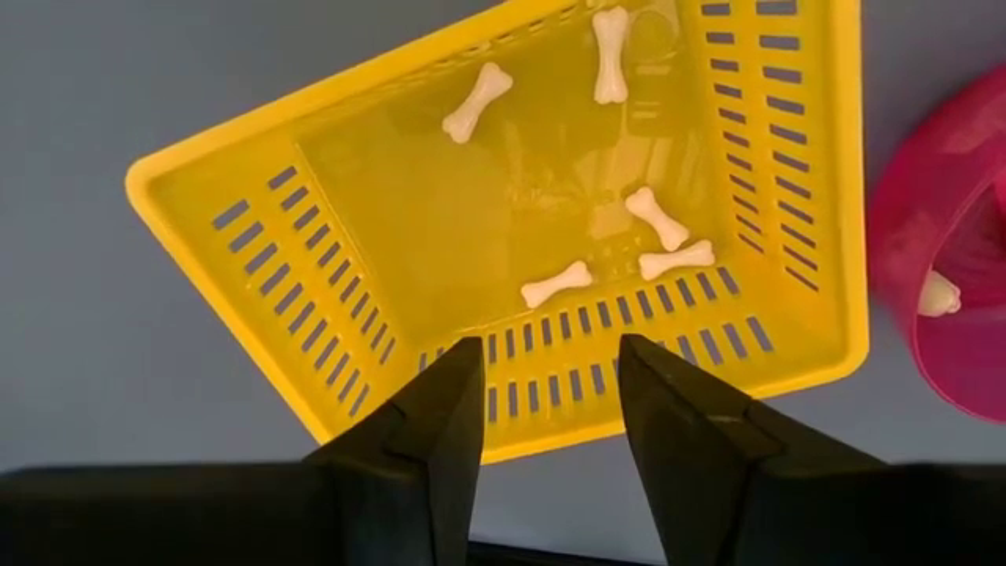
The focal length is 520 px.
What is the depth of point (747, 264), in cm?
16.6
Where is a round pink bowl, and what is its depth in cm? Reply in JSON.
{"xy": [937, 202], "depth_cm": 13.6}
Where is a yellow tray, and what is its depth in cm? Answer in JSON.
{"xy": [357, 233], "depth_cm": 17.7}
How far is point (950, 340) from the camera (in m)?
0.179
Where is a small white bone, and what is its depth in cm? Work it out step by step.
Position in the image: (494, 84)
Endpoints: (450, 134), (501, 71)
Apparent span = sqrt((501 - 450)**2 + (134 - 71)**2) = 81 px
True span ~ 2.3 cm
Distance from the camera = focal length * true span / apparent span = 520 * 2.3 / 81 = 14.8 cm
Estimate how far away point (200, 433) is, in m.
0.228
